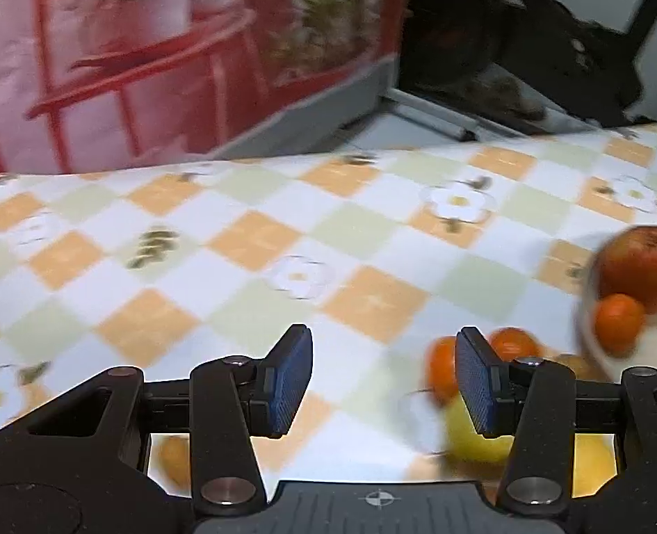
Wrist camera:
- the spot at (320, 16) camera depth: 101.7 cm
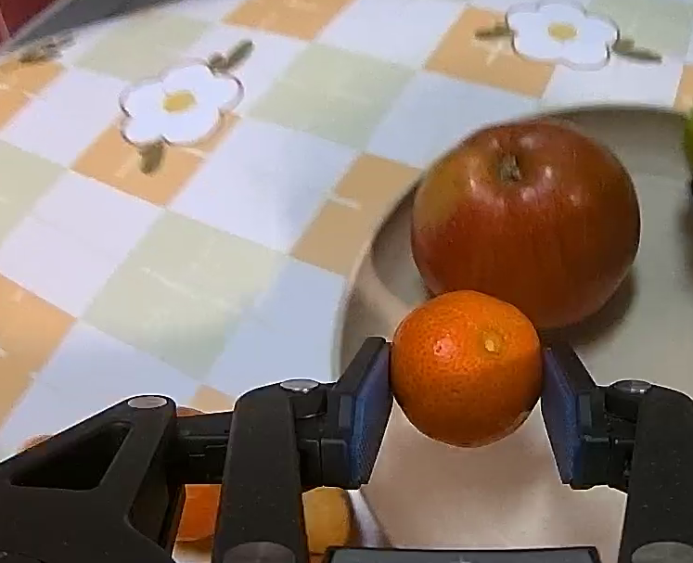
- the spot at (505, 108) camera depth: 27.4 cm
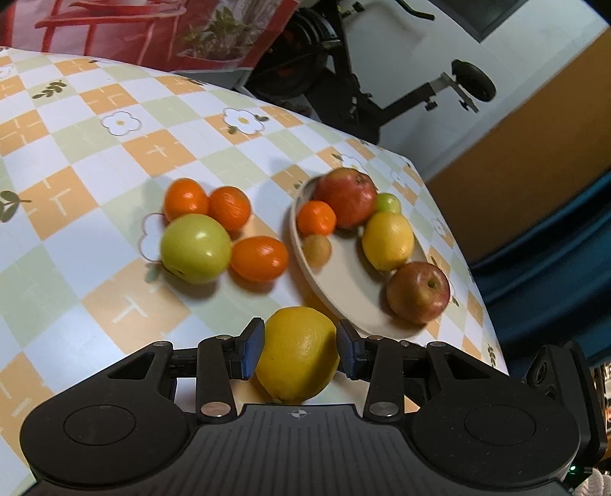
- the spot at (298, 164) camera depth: 34.1 cm
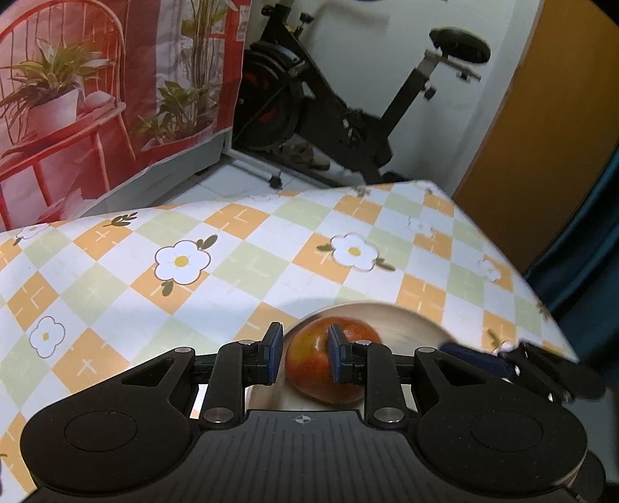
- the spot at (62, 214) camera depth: 56.9 cm
